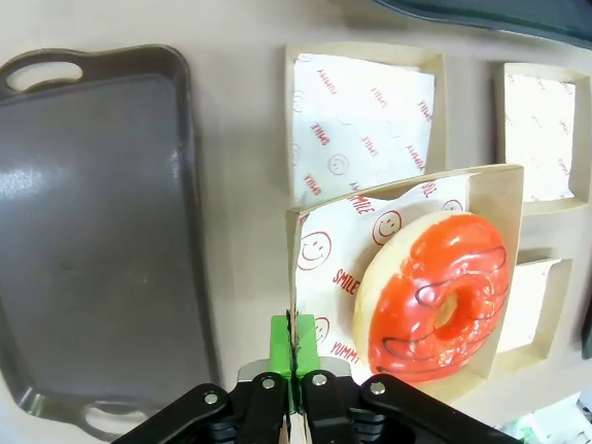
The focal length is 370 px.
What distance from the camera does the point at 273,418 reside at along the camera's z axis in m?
0.083

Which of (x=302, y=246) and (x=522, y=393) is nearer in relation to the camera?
(x=302, y=246)

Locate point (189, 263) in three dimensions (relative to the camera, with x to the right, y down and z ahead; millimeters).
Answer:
(-95, 37, 326)

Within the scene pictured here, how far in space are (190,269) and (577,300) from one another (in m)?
0.483

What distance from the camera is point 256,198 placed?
320 mm

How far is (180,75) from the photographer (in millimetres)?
274

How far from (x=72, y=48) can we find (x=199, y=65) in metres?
0.123

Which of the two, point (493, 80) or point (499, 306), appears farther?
point (493, 80)

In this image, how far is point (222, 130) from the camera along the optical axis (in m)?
0.301

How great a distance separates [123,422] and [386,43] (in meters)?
0.492

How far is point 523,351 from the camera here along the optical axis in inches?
15.71

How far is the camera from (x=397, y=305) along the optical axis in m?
0.148

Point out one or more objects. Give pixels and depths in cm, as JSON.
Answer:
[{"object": "tilted brown cardboard box", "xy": [511, 224], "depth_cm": 17.0}]

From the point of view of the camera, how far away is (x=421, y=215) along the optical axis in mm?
164

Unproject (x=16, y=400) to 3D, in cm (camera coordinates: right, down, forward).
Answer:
(-34.8, 22.4, 33.3)

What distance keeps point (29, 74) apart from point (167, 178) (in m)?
0.173

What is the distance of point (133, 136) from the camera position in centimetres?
29.2

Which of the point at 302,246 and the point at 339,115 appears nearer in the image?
the point at 302,246
